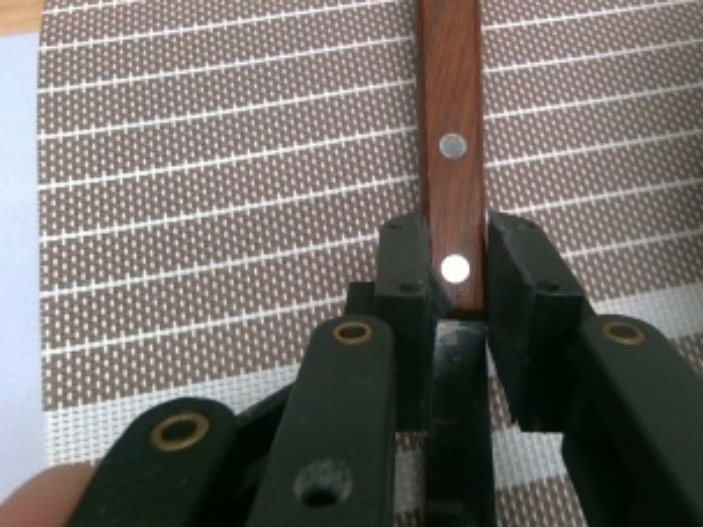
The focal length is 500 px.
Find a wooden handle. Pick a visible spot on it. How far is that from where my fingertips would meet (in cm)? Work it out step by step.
Where the fingertips would meet: at (449, 258), depth: about 11.2 cm
Wooden handle: at (461, 188), depth: about 9.9 cm
Forward = object depth - fingertip depth = 9.9 - 11.2 = -1.3 cm
Right of the fingertips: about 0.1 cm
Down from the fingertips: about -1.4 cm
Distance = sqrt(forward^2 + right^2 + down^2) = sqrt((-1.3)^2 + 0.1^2 + (-1.4)^2) = 1.9 cm
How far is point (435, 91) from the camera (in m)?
0.10
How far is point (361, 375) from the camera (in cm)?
6.4
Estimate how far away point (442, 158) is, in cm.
10.0
